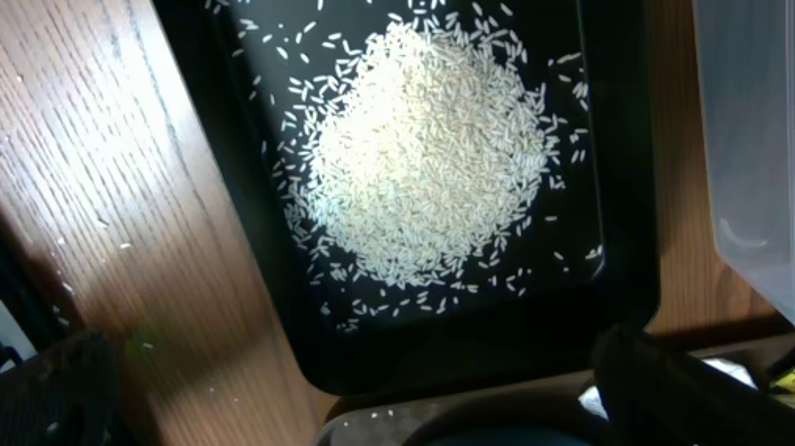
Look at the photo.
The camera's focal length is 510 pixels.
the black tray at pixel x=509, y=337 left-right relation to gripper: Right
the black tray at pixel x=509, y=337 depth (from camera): 11.3 inches
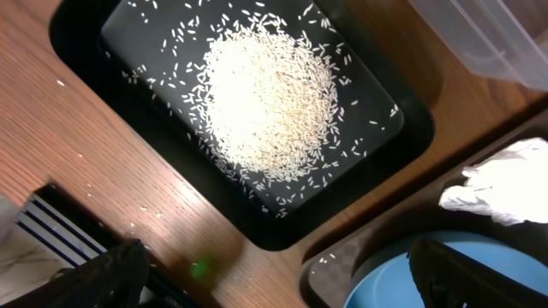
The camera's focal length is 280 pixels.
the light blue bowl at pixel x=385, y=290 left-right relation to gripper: Right
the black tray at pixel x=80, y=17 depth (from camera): 9.1 inches
